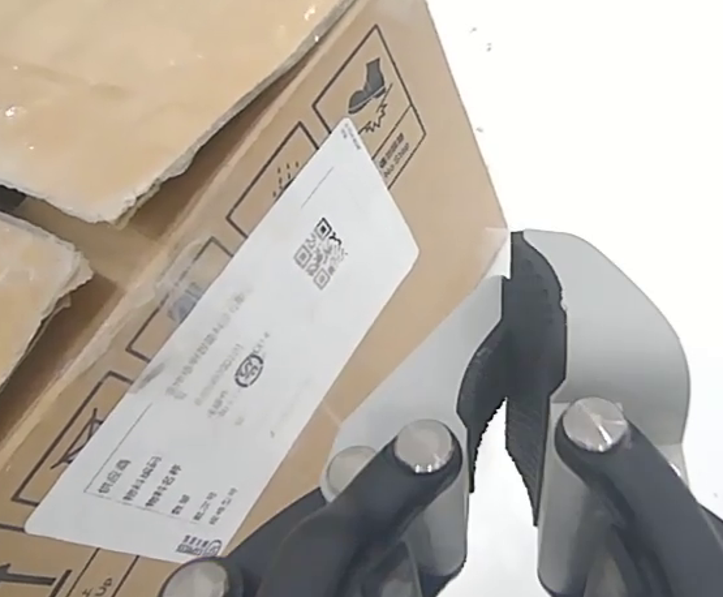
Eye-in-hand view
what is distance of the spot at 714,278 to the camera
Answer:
26.2 cm
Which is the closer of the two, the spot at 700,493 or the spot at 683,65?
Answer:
the spot at 700,493
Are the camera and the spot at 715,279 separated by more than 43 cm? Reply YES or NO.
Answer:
NO
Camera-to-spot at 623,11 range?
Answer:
35.2 cm
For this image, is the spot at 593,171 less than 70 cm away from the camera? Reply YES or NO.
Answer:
YES
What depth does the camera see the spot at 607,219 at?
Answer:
29.8 cm
